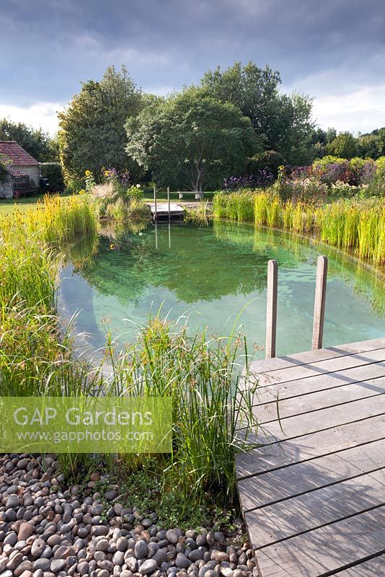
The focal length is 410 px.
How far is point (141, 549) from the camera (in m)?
1.637
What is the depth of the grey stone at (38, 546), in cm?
166.4
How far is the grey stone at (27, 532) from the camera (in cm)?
173.9
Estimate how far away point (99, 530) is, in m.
1.756
